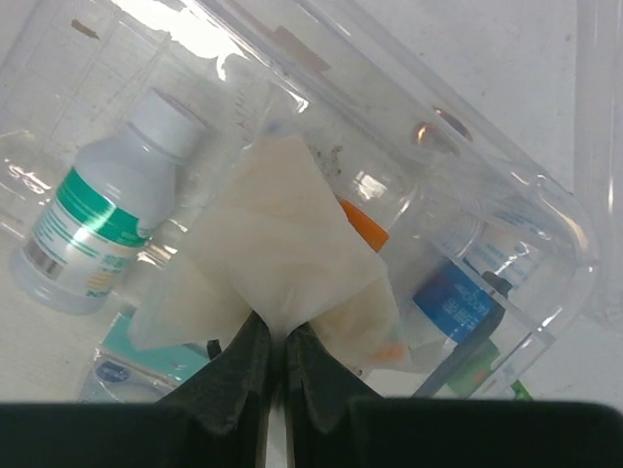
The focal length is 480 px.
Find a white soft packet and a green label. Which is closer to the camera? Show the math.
White soft packet: pixel (274, 259), depth ~ 12.9 cm
Green label: pixel (102, 218), depth ~ 19.2 cm
Comparison: 12.9 < 19.2
Closer to the camera: white soft packet
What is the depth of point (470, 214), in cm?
25.2
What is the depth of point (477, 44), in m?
0.224
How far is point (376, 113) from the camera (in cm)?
23.1
